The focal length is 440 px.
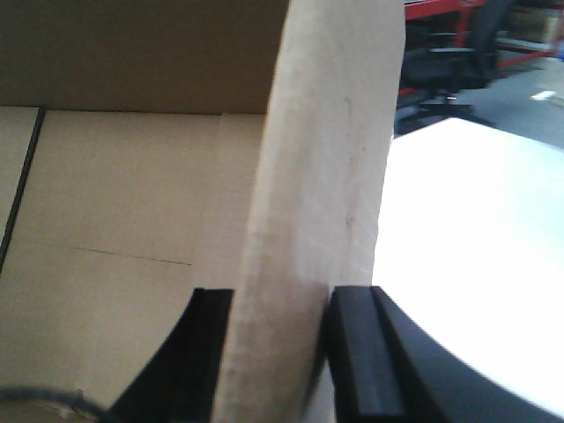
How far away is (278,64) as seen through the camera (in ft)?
0.28

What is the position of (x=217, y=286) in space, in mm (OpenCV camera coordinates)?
(-48, 68, 333)

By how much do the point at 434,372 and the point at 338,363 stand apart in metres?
0.02

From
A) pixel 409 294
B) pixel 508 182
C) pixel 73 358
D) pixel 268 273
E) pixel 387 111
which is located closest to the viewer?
pixel 268 273

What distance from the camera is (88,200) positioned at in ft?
1.27

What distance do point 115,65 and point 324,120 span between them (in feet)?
0.84

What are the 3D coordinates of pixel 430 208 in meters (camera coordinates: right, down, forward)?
(0.223, 0.019, 0.666)

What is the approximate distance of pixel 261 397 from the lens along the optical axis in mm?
70

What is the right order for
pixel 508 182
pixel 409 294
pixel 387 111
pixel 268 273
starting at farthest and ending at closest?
pixel 508 182 → pixel 409 294 → pixel 387 111 → pixel 268 273

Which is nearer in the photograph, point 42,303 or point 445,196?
point 42,303

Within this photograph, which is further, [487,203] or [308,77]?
[487,203]

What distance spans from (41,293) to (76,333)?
0.167ft

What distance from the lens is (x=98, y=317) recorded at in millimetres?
359

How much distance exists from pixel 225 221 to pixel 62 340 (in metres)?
0.17

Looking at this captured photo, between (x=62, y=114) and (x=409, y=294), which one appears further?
(x=409, y=294)

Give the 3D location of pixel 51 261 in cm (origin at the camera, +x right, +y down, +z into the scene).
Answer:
(-19.9, 5.7, 38.7)

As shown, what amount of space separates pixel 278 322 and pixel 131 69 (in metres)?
0.28

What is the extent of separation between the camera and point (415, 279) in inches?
22.26

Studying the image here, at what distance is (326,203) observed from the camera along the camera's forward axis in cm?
10.5

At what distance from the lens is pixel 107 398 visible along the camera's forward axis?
33.5 cm

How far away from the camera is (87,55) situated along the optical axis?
0.968 ft

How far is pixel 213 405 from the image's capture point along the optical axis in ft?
0.23

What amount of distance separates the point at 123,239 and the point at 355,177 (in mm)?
275
